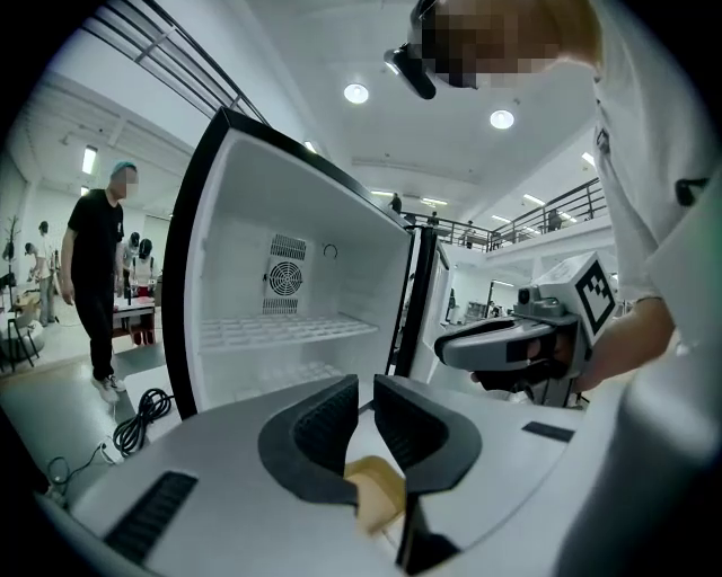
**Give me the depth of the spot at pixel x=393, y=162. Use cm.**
The depth is 462.2 centimeters.

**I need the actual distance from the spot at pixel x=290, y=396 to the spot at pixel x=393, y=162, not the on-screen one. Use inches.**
I get 245.2 inches.

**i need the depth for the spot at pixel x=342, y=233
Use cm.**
It's roughly 42.9 centimeters from the lens.

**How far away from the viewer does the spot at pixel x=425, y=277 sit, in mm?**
Somewhere near 373 millimeters.

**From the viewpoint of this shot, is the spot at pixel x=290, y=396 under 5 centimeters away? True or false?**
false

